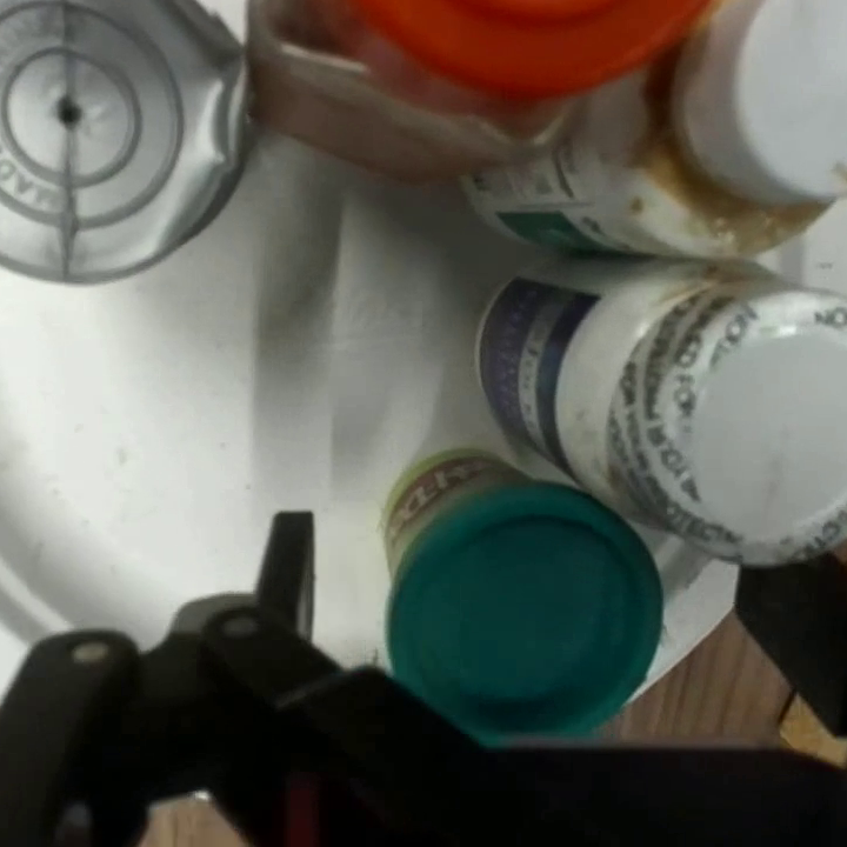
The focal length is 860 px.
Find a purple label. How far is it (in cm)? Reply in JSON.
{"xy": [535, 315], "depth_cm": 15.7}
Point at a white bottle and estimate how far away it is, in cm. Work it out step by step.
Pixel: (698, 380)
Opposite edges: (646, 522), (740, 265)
Apparent size = √((740 - 646)² + (522 - 265)²) = 274 px
Real size ≈ 4.0 cm
Depth = focal length · real size / apparent size = 860 · 4.0 / 274 = 12.6 cm
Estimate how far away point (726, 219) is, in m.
0.117
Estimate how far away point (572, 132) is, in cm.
11.6
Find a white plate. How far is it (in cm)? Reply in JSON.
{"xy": [54, 437], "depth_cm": 18.4}
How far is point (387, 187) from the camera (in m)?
0.182
